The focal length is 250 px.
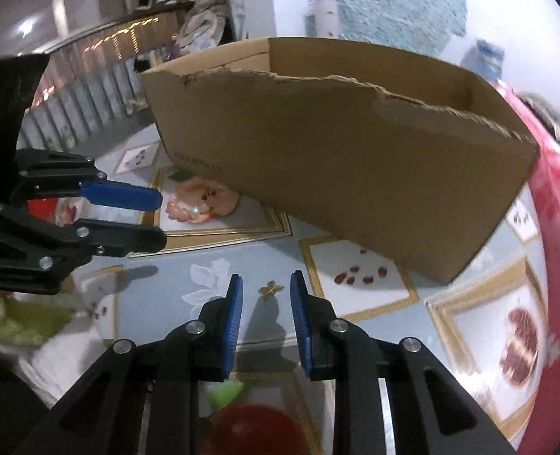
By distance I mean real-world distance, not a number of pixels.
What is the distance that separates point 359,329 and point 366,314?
64mm

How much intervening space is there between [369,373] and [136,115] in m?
2.464

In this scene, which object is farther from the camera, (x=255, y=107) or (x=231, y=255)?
(x=231, y=255)

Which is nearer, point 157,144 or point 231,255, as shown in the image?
point 231,255

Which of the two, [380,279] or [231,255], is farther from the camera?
[231,255]

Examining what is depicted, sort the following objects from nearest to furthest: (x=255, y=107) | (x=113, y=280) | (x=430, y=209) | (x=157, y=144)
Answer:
(x=430, y=209)
(x=255, y=107)
(x=113, y=280)
(x=157, y=144)

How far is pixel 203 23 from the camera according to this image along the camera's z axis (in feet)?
4.625

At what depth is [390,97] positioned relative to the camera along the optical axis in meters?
0.087

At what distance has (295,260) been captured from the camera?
0.543ft

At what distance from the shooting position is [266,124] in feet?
0.455

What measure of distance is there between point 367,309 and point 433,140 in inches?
4.02

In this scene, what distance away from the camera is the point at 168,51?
1962mm

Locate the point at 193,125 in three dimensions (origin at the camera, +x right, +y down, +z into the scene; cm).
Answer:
(-7.1, -8.4, 18.1)

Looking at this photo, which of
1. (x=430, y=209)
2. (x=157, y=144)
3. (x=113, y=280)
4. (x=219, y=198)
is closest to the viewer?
(x=430, y=209)

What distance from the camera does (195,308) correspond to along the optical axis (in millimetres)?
143

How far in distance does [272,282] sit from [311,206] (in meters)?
0.059

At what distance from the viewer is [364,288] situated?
0.147 m

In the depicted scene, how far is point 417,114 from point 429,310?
0.118 meters

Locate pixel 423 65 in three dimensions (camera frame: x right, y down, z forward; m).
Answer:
(0.176, -0.190, 0.206)

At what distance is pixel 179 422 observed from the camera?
0.134ft

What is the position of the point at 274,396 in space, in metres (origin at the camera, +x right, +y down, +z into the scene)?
(-0.001, 0.090, 0.107)

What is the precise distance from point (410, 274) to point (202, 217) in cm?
16.8

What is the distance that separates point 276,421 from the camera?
0.097m
